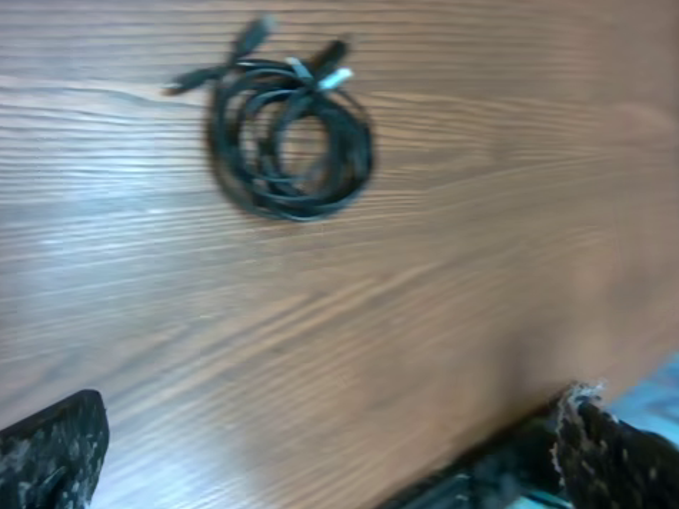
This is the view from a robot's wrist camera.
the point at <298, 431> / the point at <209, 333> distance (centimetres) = 11
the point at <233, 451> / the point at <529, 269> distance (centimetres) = 39
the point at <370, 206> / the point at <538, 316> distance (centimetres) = 28
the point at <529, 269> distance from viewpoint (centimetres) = 55
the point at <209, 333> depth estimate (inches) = 13
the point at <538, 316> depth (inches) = 22
